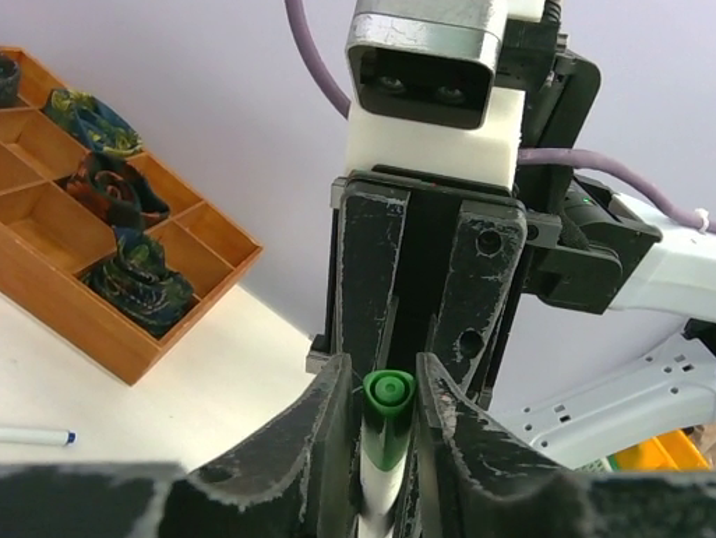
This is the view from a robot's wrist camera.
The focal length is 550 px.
Is point (632, 91) or is point (318, 421) the farther one from the camera? Reply in plain English.
That's point (632, 91).
between point (662, 309) and point (512, 134) which is further from camera
Reply in plain English.
The farther one is point (662, 309).
Depth of point (651, 308) from the viewer? Reply in plain English.
The depth is 32.9 centimeters.
What's the range from the camera to point (510, 204)? Reply in plain English.
Estimated at 17.1 centimeters.
Depth to point (148, 71), please. Reply in plain English.
Roughly 64.7 centimeters.
Can you estimate how far point (148, 71) is from point (512, 134)? Reply in plain English.
It comes to 58.1 centimeters.
